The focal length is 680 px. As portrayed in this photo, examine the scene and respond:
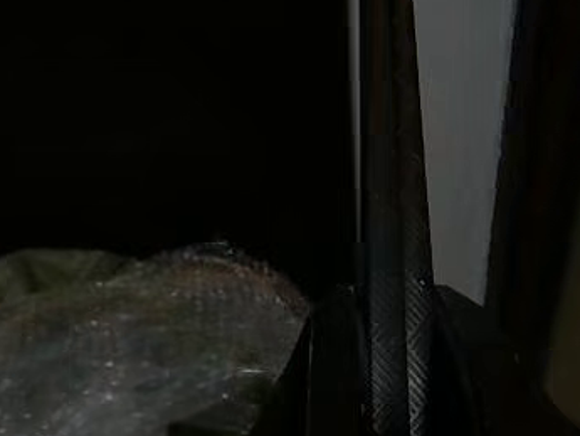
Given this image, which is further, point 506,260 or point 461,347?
point 506,260

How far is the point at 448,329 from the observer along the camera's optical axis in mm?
85

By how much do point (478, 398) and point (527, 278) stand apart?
757mm

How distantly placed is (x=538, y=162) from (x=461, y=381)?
2.180 ft

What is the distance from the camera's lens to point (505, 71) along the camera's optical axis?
68.4 centimetres

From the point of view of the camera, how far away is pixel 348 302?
0.093 metres

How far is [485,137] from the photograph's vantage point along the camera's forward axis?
737mm

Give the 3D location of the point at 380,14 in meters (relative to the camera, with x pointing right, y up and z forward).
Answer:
(0.015, 0.034, 0.113)

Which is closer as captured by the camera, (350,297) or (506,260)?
(350,297)

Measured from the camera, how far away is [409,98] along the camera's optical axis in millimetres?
108

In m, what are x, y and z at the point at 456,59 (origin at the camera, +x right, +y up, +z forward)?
(0.165, 0.156, 0.661)

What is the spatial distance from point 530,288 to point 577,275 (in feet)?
0.217

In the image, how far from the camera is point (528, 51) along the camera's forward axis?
24.95 inches

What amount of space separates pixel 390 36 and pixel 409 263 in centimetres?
4.0

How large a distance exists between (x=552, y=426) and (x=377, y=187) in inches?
1.67

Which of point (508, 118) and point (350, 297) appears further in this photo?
point (508, 118)

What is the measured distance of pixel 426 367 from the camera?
8.6 cm

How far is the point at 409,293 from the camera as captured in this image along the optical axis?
9.2cm

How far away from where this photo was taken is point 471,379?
0.251 ft

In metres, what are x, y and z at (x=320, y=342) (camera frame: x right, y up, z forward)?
(0.004, -0.015, 0.085)

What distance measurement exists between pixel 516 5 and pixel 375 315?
611 millimetres
